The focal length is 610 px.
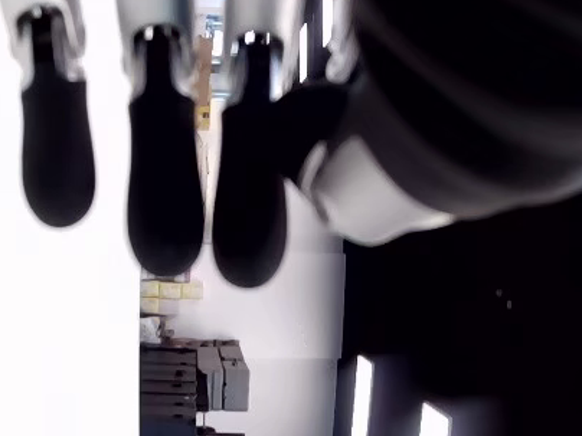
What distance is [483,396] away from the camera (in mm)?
3694

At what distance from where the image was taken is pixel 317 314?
534.4 cm

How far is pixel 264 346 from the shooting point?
523.5 centimetres

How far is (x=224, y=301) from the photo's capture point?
17.046ft

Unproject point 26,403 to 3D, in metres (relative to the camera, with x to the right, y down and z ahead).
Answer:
(-0.143, 0.101, 0.293)

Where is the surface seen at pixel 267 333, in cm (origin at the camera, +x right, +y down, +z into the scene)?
(-20.3, 101.1, 525.0)

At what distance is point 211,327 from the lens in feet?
16.905

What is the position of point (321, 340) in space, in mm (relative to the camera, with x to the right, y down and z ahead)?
(284, 1091, 5331)

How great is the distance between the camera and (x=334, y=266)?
5.427 metres

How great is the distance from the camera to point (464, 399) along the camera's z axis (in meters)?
3.875

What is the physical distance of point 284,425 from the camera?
5.228 m

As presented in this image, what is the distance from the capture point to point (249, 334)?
5.219m
